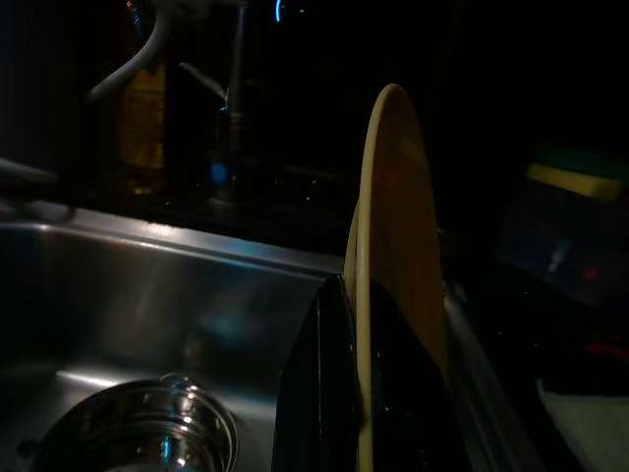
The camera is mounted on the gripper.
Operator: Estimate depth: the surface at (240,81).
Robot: 16.4 inches
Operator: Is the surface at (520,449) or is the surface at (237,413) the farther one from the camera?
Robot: the surface at (237,413)
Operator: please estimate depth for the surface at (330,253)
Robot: 17.4 inches
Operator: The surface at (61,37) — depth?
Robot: 16.0 inches
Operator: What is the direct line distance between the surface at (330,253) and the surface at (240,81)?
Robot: 8.2 inches
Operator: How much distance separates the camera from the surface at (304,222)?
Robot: 18.9 inches
